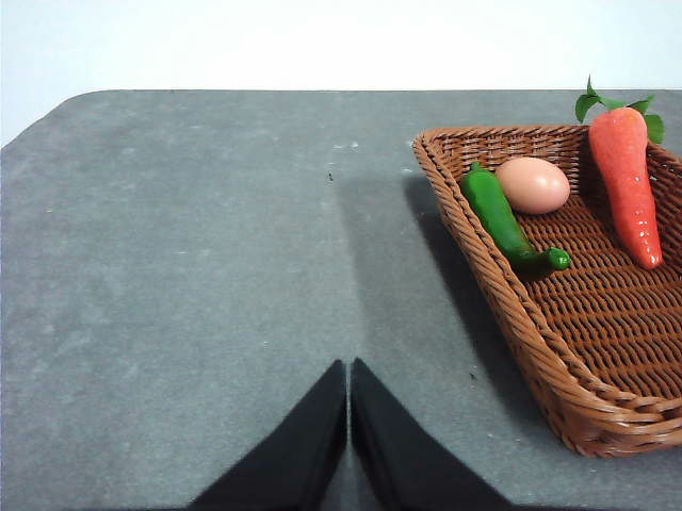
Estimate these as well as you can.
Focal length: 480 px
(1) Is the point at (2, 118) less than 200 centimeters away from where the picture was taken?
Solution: Yes.
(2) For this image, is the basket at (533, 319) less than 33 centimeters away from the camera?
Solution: Yes.
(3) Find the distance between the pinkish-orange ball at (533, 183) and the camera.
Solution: 36.7 centimeters from the camera.
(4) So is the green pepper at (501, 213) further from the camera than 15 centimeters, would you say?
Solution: Yes.
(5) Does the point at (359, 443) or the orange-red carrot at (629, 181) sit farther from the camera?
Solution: The orange-red carrot at (629, 181) is more distant.
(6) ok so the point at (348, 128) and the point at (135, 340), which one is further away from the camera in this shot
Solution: That's the point at (348, 128).
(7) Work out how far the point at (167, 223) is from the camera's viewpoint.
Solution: It's 38.8 centimeters away.
